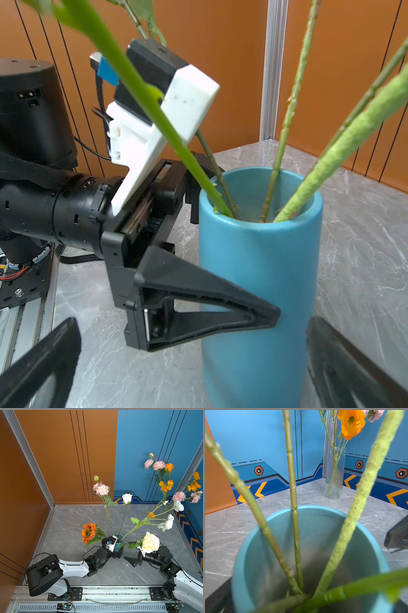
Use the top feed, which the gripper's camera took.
> Quick one: gripper-relative move to the teal vase at <262, 367>, all three components? In centimeters, please.
4.7 cm to the right, 7.2 cm down and 2.4 cm forward
